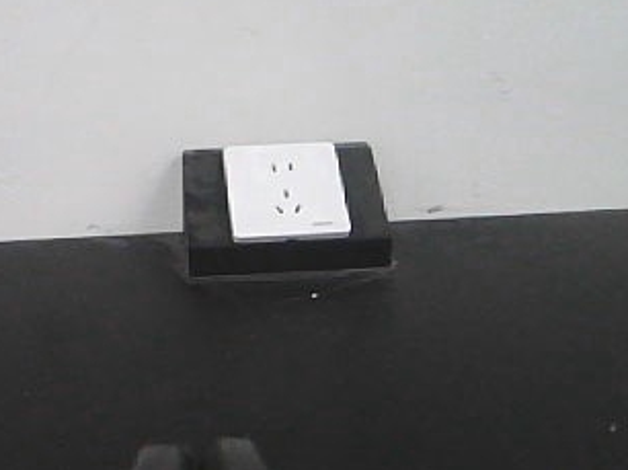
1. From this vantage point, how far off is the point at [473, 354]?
About 625 millimeters from the camera.
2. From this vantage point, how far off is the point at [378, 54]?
About 766 millimeters from the camera.
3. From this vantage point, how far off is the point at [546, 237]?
About 791 millimeters from the camera.
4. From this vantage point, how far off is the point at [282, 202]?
About 733 millimeters from the camera.
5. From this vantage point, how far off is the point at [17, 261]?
About 734 millimeters from the camera.
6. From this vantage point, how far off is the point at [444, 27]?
About 766 millimeters from the camera.
